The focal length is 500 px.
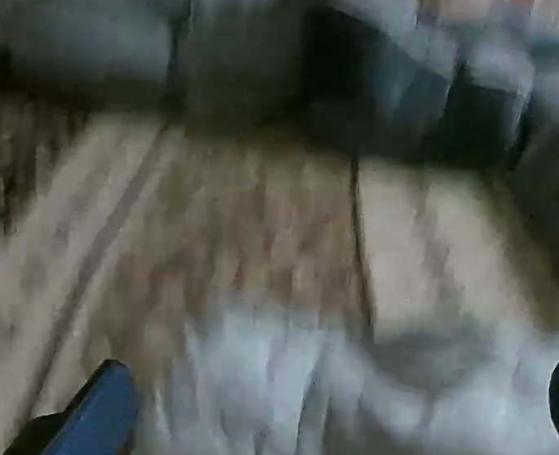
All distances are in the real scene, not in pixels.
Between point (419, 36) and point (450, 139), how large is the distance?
0.247 m

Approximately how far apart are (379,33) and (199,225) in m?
0.556

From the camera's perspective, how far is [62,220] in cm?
81.0

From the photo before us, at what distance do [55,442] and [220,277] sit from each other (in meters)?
0.663

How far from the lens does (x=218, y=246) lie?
0.806 meters

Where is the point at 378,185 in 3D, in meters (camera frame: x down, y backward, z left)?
(-0.087, -1.031, -0.204)

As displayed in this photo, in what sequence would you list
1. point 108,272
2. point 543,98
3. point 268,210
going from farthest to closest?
point 543,98
point 268,210
point 108,272

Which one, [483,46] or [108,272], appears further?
[483,46]

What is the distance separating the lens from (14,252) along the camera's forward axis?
0.729 metres

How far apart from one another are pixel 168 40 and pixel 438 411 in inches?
41.51

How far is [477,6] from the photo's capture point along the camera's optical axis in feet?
4.514

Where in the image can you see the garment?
[364,438]

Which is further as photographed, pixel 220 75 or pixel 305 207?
pixel 220 75

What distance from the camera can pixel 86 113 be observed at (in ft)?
3.763

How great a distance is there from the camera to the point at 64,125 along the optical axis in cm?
108.6

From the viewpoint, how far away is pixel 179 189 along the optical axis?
3.052 feet

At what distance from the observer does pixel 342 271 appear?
785 mm

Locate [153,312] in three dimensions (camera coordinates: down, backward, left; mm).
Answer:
(115, -670, 174)
